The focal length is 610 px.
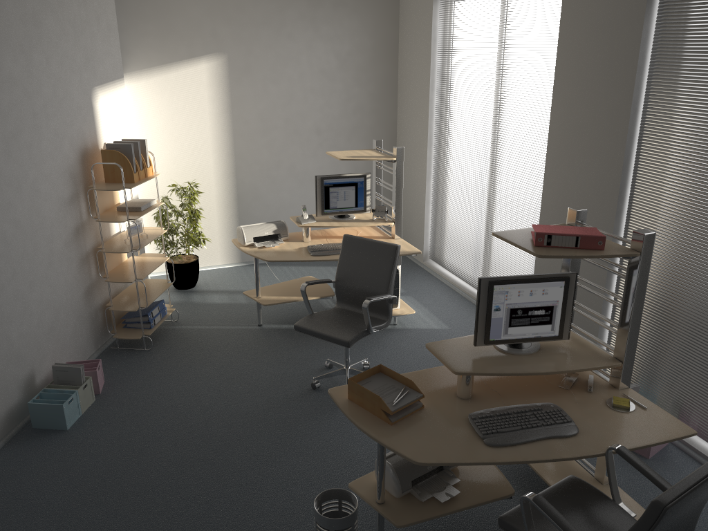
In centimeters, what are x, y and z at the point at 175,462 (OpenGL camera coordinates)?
(-109, -121, -374)

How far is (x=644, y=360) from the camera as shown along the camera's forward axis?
4177mm

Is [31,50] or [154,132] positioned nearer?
[31,50]

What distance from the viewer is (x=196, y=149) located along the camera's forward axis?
655 centimetres

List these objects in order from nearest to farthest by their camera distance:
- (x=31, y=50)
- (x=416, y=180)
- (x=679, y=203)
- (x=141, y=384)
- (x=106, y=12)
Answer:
(x=679, y=203) → (x=31, y=50) → (x=141, y=384) → (x=106, y=12) → (x=416, y=180)

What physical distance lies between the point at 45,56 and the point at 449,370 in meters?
3.46

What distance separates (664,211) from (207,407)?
3314mm

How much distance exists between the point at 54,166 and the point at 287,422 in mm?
2461

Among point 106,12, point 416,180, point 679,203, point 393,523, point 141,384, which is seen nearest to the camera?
point 393,523

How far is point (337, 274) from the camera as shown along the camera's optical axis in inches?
184

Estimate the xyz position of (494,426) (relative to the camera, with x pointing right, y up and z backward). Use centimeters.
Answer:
(64, -74, -280)

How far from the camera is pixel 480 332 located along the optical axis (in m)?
3.14

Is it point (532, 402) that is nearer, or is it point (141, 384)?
point (532, 402)

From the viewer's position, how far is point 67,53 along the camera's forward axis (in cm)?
451

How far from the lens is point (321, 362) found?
4.93m

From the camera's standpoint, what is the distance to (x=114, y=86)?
5.21 meters

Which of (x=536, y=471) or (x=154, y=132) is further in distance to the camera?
(x=154, y=132)

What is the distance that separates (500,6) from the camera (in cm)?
541

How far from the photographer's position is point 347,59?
6823 mm

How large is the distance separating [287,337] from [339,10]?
364 cm

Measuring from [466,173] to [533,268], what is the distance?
1333mm

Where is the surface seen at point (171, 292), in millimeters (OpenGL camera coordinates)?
(-1893, -276, -6347)

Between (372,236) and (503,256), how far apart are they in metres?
1.22
